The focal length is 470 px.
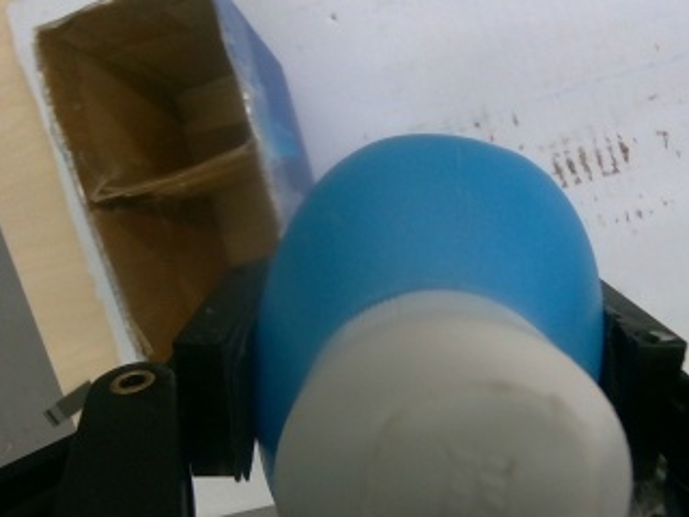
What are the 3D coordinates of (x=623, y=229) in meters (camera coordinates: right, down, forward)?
(0.238, -0.025, 0.392)

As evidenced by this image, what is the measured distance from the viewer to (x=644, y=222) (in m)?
0.390

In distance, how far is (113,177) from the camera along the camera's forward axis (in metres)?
0.275

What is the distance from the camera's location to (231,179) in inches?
12.84

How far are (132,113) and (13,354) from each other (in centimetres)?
115.7

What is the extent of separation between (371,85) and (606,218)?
0.230 metres

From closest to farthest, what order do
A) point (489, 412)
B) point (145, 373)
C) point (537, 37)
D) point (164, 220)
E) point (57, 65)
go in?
point (489, 412) < point (145, 373) < point (57, 65) < point (164, 220) < point (537, 37)

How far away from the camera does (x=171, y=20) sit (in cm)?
28.1

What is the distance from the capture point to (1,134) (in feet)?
1.459

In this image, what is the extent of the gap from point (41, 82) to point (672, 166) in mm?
455

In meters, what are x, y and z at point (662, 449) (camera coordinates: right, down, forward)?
(0.053, 0.032, 0.075)

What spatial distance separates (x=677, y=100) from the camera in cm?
37.5

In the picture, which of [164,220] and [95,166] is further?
[164,220]

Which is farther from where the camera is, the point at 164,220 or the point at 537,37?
the point at 537,37

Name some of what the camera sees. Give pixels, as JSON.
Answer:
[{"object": "blue bottle", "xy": [438, 235]}]

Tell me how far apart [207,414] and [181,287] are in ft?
0.870

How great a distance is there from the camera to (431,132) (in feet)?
1.294

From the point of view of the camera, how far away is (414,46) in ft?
1.268
